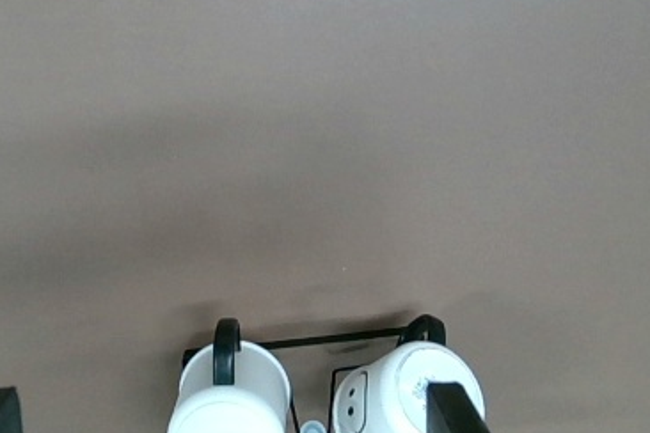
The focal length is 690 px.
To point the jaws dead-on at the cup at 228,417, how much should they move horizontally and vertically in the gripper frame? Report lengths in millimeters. left 17 mm, down 171 mm
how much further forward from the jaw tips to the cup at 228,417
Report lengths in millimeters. ~308 mm
